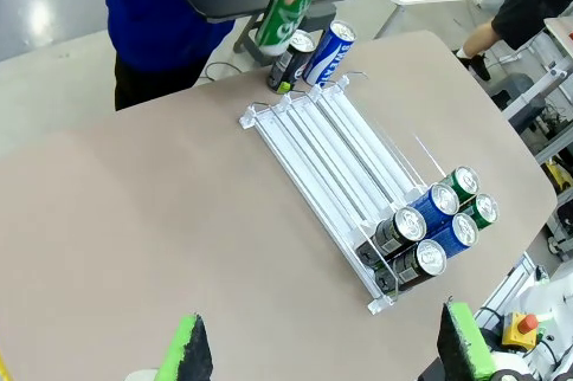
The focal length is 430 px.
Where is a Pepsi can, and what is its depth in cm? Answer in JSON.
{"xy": [438, 205], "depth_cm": 58.7}
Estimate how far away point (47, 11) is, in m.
1.691
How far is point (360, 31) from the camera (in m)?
2.479
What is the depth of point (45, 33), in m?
1.634
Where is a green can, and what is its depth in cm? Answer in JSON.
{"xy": [483, 208], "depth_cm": 62.2}
